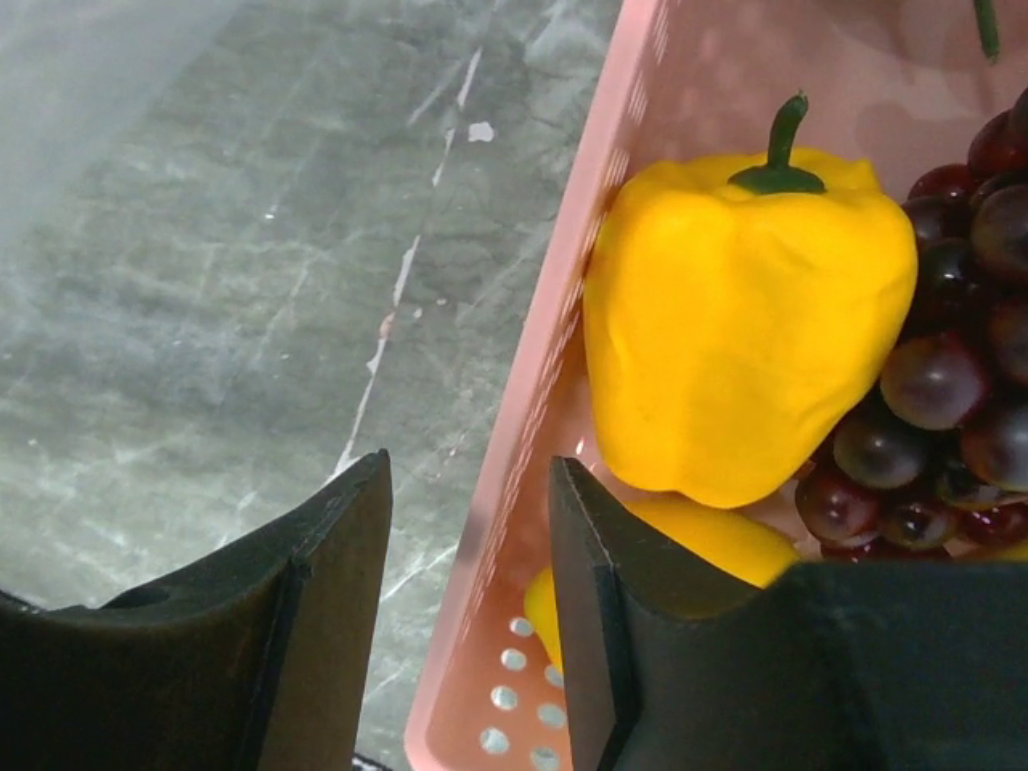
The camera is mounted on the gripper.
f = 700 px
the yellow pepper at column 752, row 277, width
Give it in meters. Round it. 0.09
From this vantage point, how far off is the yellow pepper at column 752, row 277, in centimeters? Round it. 14
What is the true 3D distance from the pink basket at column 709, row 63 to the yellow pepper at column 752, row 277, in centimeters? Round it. 9
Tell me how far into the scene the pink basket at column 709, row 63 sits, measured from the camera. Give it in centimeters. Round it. 19
